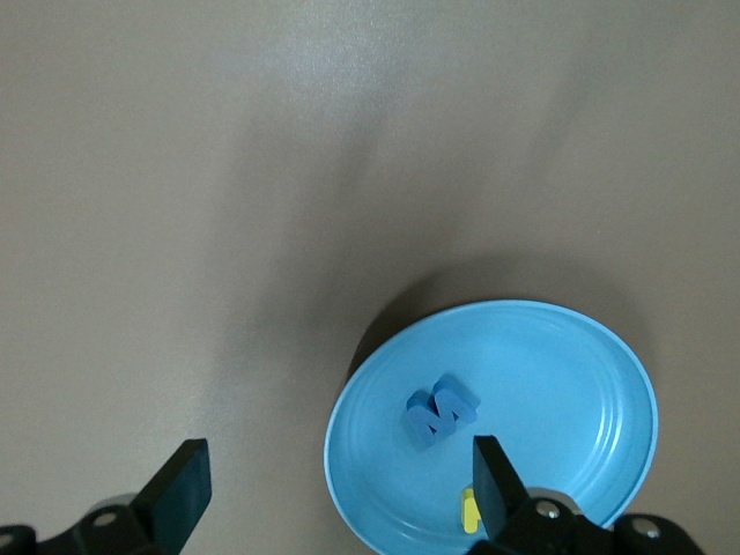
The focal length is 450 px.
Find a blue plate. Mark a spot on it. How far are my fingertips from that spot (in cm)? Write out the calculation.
Where the fingertips would meet: pixel (342, 442), depth ~ 16.4 cm
Blue plate: pixel (555, 370), depth ~ 27.0 cm
Forward = object depth - fingertip depth = 27.0 - 16.4 = 10.6 cm
Right of the fingertips ~ 12.2 cm
Down from the fingertips ~ -0.4 cm
Straight-line distance = sqrt(forward**2 + right**2 + down**2) = sqrt(10.6**2 + 12.2**2 + (-0.4)**2) = 16.2 cm
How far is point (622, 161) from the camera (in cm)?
23.6
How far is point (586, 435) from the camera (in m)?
0.28
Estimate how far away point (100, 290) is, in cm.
24.7
